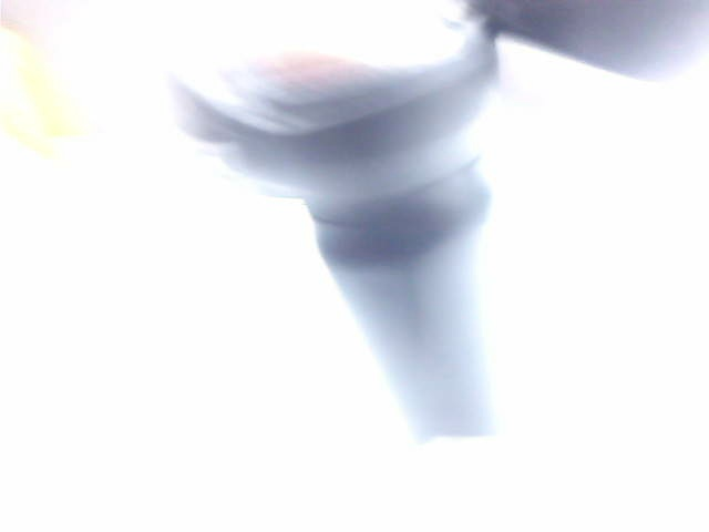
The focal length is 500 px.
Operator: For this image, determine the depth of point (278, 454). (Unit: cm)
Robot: About 30.0 cm.
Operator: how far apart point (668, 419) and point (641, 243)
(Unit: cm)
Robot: Estimated: 16.2 cm.
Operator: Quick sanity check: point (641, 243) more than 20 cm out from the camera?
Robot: Yep
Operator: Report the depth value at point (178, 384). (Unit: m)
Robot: Point (178, 384) sits about 0.383 m away.
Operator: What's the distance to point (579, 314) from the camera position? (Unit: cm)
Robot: Depth: 32.6 cm.
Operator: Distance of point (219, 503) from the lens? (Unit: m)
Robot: 0.283 m.
